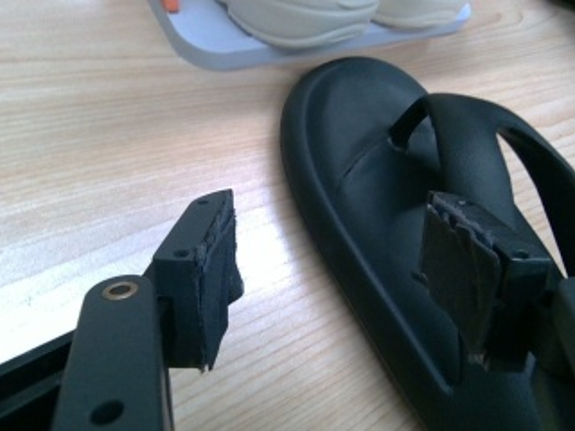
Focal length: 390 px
The range from the camera to the surface at (x=336, y=176) is 18.0 cm.
The surface at (x=54, y=90) sits 17.2 cm from the camera.
The z-distance from the camera to the surface at (x=284, y=137) is 18.9 cm.
The vector from the surface at (x=130, y=106) to the surface at (x=126, y=69) has a length of 2.4 cm.
